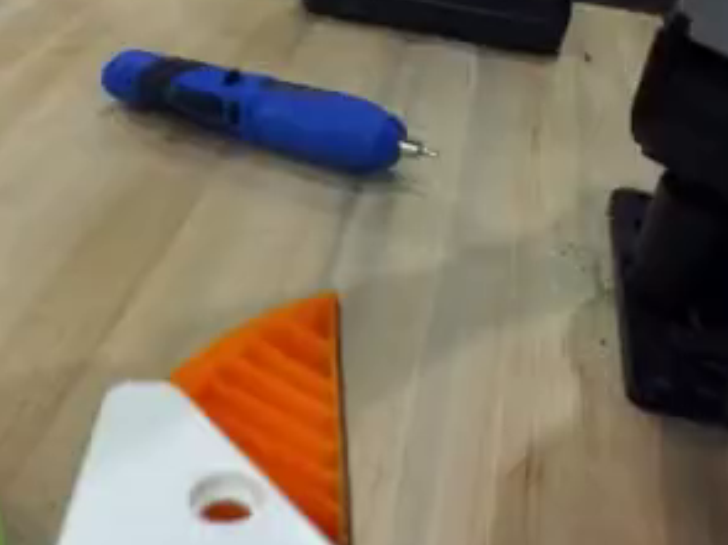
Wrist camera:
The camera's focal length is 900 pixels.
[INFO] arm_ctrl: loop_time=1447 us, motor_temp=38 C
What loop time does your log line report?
1447 us

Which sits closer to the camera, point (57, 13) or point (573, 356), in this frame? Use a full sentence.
Out of point (57, 13) and point (573, 356), closest to the camera is point (573, 356).

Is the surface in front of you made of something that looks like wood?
Yes, it looks like wood.

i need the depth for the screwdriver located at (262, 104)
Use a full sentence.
The range from the camera to the screwdriver located at (262, 104) is 561mm.

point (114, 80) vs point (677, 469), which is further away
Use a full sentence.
Between point (114, 80) and point (677, 469), the object deeper in the scene is point (114, 80).

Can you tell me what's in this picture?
A blue and black powered screwdriver lies on a pale wooden surface with black objects at the top and right, and an orange ribbed gripper finger with a white mount is in the foreground.

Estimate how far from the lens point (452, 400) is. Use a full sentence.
The range from the camera to point (452, 400) is 414mm.

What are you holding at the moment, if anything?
Nothing that can be seen.

